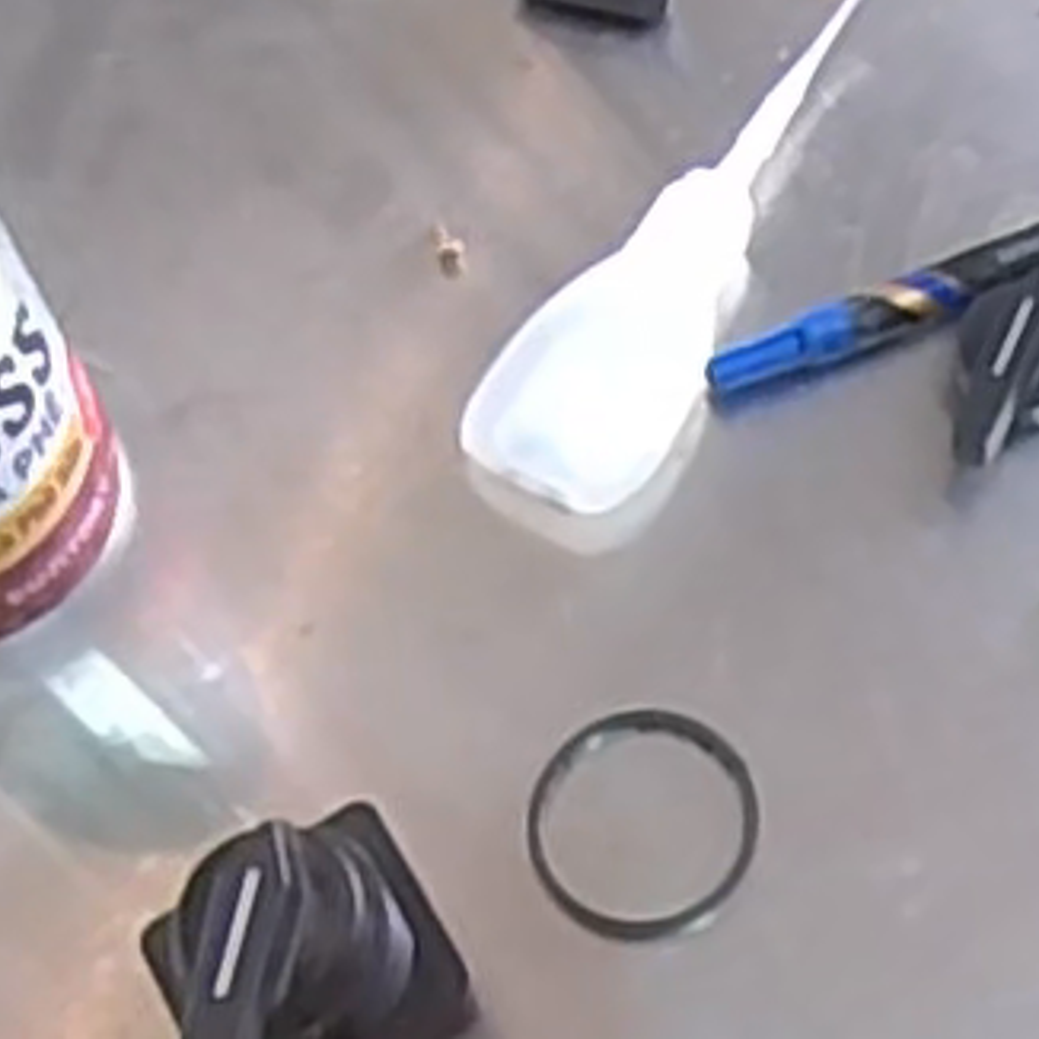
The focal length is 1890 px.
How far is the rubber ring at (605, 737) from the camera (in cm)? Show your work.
Endpoints: (525, 824), (761, 824)
Actual size ≈ 3.5 cm
Size in pixels = 761 − 525 = 236 px
Depth = focal length × actual size ÷ size in pixels = 1890 × 3.5 ÷ 236 = 28.0 cm
